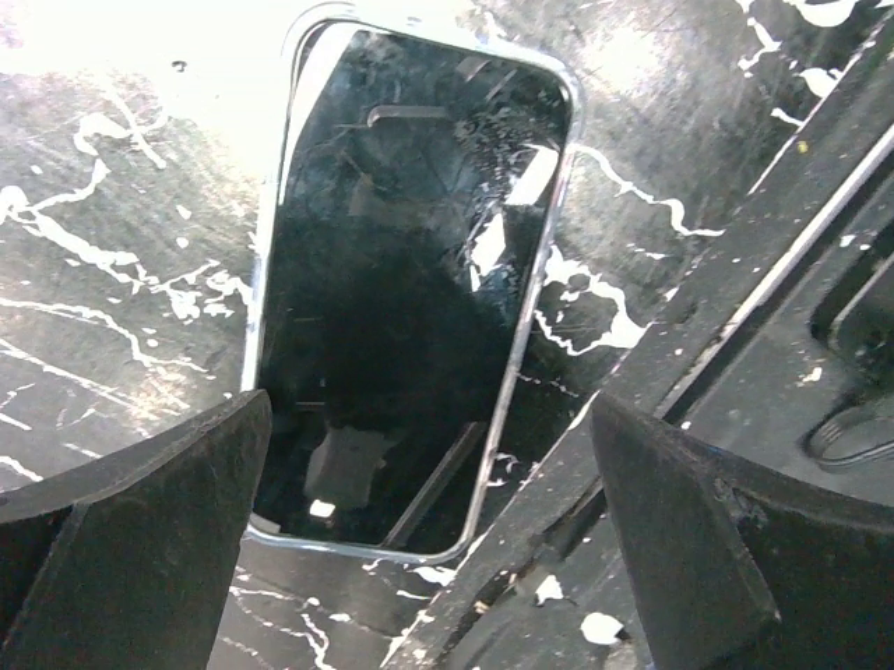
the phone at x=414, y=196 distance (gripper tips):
5.7 centimetres.
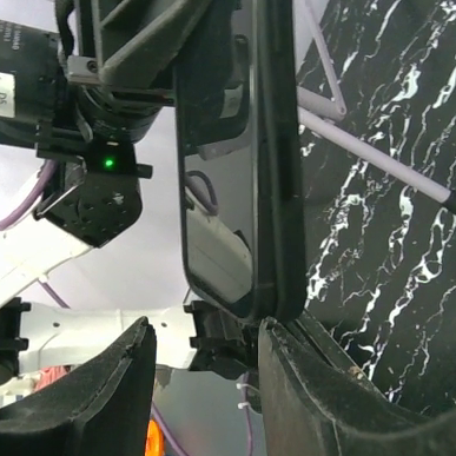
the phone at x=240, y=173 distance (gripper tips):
5.1 centimetres.
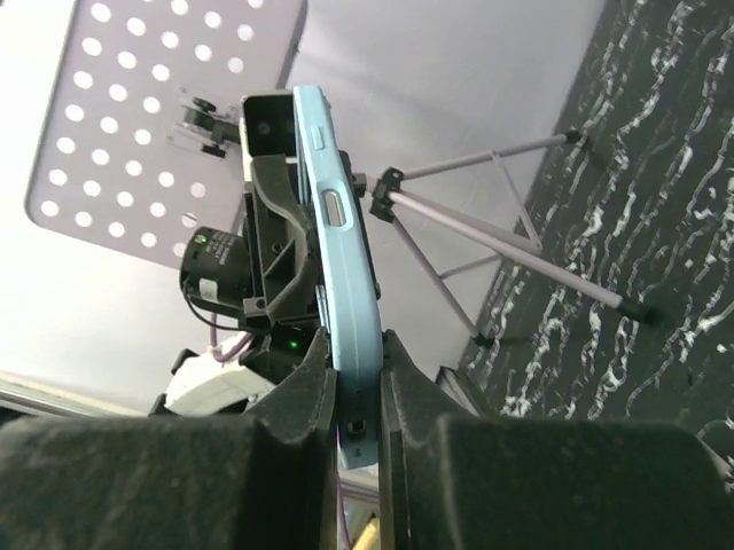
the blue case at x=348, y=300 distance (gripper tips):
4.0 centimetres.
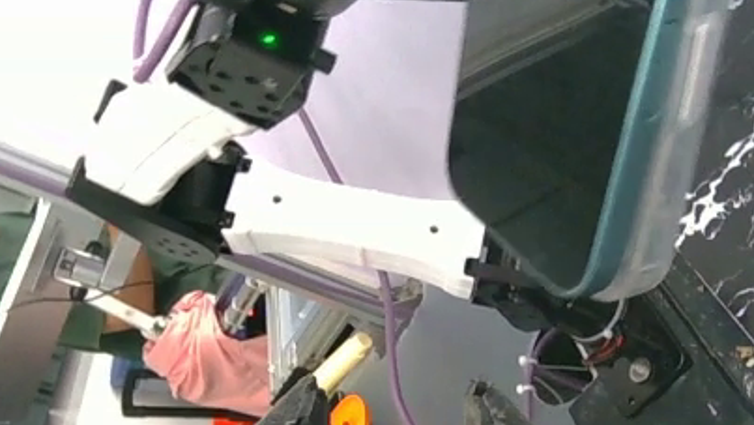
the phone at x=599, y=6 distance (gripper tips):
8.4 centimetres.
